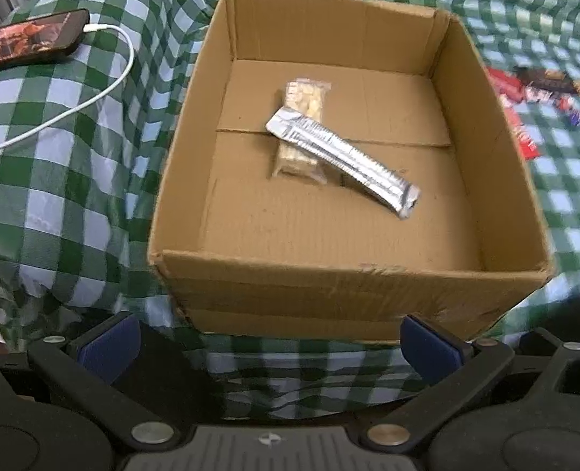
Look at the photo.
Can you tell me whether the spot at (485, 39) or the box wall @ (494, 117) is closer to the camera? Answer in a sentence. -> In this photo, of the spot at (485, 39) and the box wall @ (494, 117), the one closer to the camera is the box wall @ (494, 117).
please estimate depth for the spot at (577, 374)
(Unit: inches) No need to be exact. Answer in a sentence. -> Along the camera's viewing axis, the spot at (577, 374) is 3 inches out.
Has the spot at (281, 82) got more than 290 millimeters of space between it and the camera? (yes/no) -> Yes.
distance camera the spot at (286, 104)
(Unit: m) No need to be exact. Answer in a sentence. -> The z-distance from the camera to the spot at (286, 104) is 0.40 meters.
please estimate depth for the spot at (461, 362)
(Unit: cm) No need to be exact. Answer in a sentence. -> Seen from the camera, the spot at (461, 362) lies at a depth of 10 centimeters.
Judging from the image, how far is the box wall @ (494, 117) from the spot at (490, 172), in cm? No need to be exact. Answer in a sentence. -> The segment joining the box wall @ (494, 117) and the spot at (490, 172) has a length of 5 centimeters.
